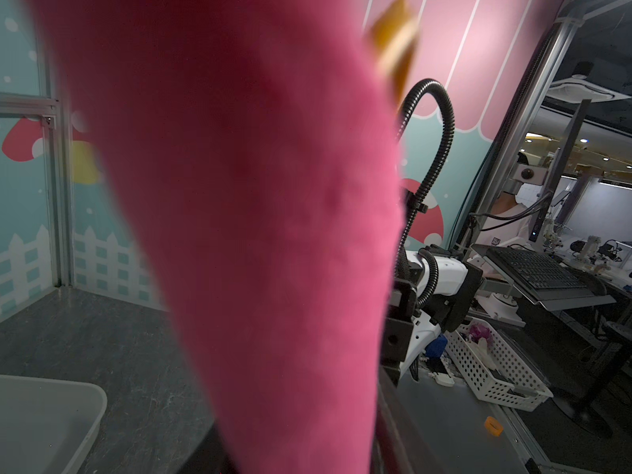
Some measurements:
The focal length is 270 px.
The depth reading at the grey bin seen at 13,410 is 0.441 metres.
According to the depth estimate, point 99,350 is 0.582 metres from the camera.
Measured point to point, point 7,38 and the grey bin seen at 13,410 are 0.626 metres apart.
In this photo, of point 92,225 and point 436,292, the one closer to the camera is point 436,292.
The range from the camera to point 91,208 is 0.686 metres.
